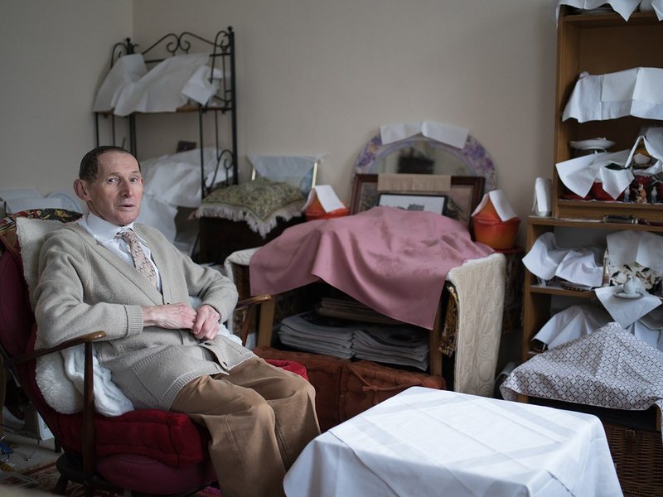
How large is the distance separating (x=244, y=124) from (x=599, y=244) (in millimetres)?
2270

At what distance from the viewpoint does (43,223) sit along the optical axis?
2561mm

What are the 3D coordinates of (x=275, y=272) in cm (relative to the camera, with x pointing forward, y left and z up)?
(340, 27, -12)

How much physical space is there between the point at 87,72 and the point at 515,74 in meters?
2.76

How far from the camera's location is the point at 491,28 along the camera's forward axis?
3.63m

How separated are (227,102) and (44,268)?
2359 mm

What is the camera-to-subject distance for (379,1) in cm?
393

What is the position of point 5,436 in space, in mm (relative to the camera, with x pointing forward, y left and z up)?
(3338, 1523, -880)

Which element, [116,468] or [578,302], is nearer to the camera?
[116,468]

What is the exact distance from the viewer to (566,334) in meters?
3.23

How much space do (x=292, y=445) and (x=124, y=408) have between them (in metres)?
0.55

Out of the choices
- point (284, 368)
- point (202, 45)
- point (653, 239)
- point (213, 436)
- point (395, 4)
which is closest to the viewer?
point (213, 436)

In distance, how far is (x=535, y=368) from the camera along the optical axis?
9.52 ft

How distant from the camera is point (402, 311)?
307 centimetres

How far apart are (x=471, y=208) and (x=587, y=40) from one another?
3.19ft

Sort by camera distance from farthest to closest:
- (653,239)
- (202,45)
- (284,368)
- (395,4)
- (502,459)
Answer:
(202,45) > (395,4) > (653,239) > (284,368) > (502,459)

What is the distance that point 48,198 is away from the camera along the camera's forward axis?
4.18 meters

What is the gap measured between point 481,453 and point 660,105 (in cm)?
196

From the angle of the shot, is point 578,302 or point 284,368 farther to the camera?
point 578,302

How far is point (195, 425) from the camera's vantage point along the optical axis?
213 centimetres

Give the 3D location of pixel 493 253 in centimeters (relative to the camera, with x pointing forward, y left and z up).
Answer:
(342, -77, -2)

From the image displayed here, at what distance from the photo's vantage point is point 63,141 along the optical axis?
4570 mm

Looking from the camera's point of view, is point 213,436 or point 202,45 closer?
point 213,436
